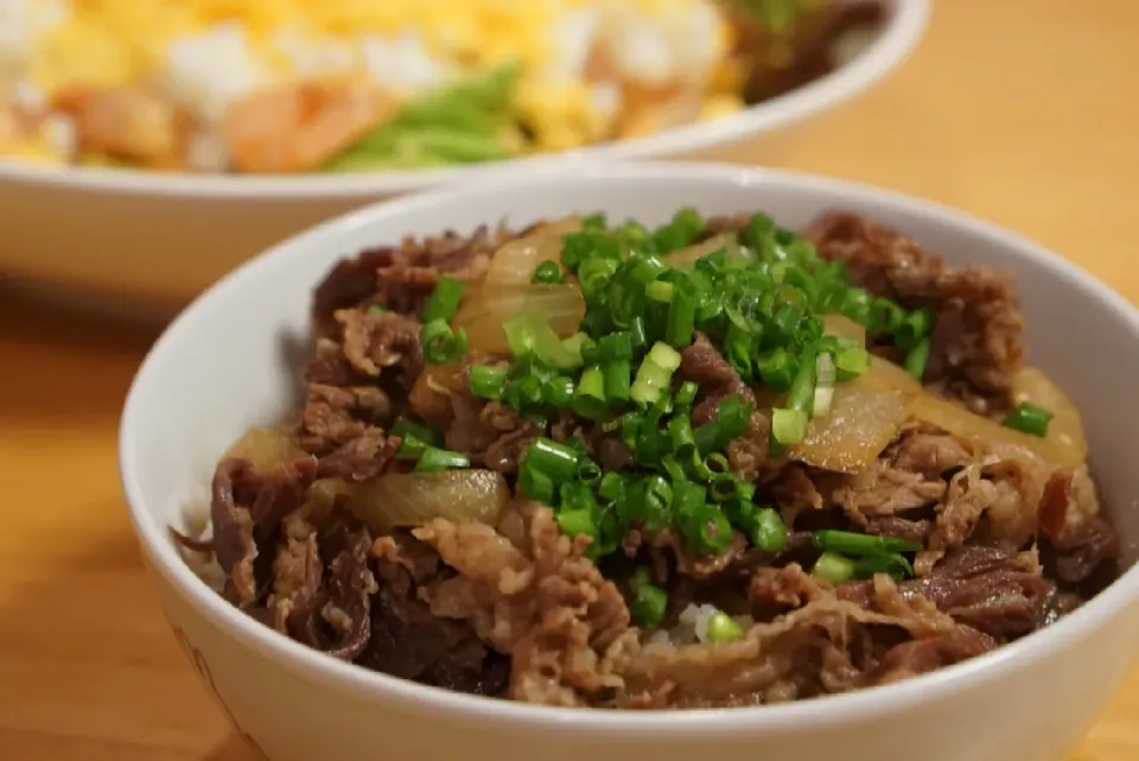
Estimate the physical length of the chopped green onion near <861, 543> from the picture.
13 millimeters.
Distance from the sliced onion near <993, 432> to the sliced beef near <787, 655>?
50 millimeters.
